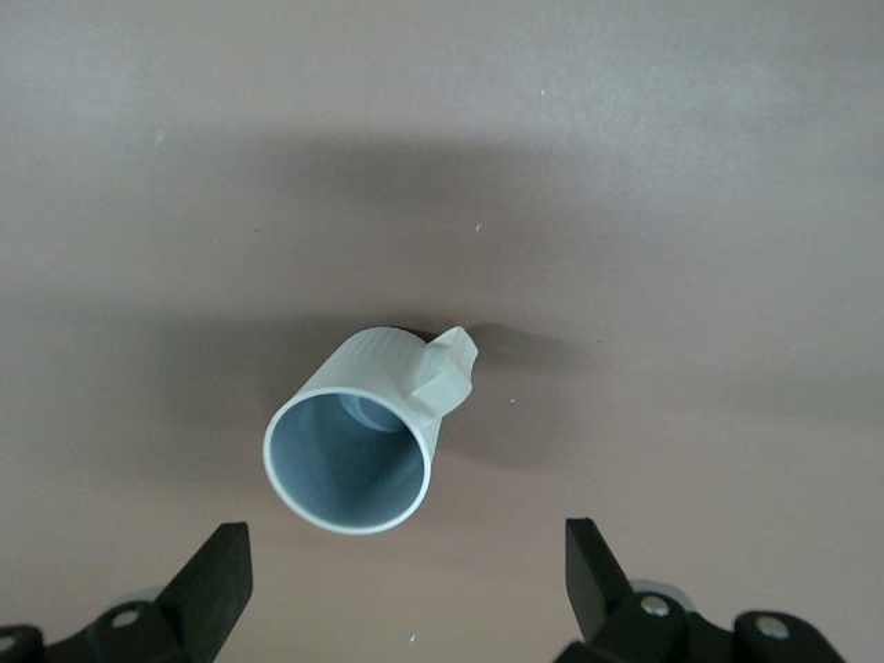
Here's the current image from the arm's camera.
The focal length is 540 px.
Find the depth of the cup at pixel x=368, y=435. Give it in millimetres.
Somewhere near 355 millimetres.
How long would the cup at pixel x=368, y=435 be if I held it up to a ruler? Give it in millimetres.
Around 121 millimetres long.
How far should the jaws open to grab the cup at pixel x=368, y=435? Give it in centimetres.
Somewhere near 7.2 centimetres.
